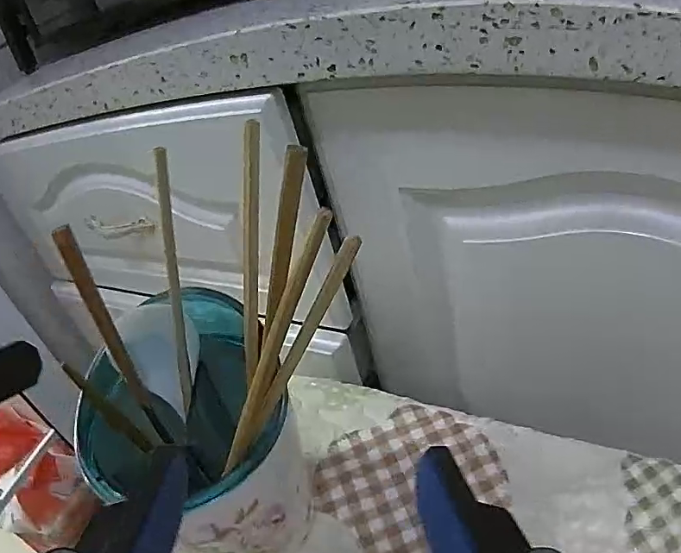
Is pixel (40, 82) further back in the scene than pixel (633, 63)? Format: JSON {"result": true}
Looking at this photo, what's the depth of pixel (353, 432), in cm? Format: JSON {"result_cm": 36.3}
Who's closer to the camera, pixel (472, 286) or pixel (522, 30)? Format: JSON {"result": "pixel (522, 30)"}
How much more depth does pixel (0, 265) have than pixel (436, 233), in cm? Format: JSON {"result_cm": 24.9}
